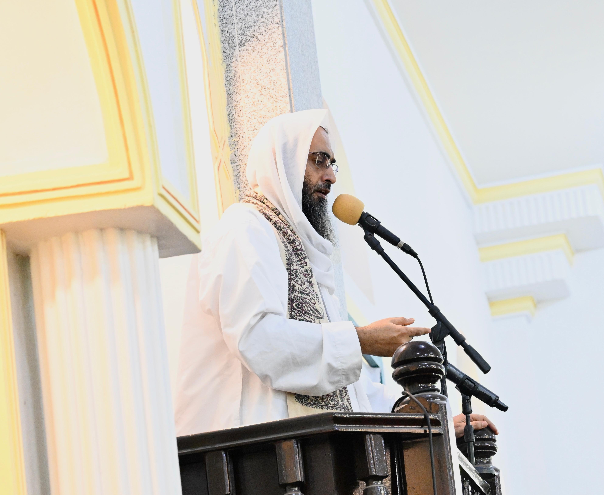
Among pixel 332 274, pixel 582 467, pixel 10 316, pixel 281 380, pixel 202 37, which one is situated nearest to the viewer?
pixel 10 316

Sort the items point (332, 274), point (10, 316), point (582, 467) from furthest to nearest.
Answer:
1. point (582, 467)
2. point (332, 274)
3. point (10, 316)

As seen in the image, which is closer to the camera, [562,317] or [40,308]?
[40,308]

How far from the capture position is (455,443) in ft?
15.3

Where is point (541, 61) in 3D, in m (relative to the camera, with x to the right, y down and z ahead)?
(2.62, -2.04, 19.28)

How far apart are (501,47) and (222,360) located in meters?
13.1

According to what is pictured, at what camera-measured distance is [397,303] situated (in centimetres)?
1507

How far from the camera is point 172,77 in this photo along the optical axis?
16.0 feet

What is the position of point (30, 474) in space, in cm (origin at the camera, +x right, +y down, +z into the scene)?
(-63, 53, 409)

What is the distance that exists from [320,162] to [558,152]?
1620cm

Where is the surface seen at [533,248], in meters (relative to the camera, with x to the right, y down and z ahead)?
(3.31, 0.01, 25.08)

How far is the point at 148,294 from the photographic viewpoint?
4359 mm

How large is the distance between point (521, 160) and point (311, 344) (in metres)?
18.0

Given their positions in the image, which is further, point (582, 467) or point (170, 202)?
point (582, 467)

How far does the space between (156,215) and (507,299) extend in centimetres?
2122

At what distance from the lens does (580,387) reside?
24.0 m

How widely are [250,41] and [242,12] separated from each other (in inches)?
7.9

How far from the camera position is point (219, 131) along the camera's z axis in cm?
901

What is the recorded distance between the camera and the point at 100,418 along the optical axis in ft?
13.4

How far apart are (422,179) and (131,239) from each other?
14189 millimetres

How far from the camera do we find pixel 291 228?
22.4ft

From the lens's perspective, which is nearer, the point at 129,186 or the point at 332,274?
the point at 129,186

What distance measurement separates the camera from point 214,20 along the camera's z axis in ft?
31.0
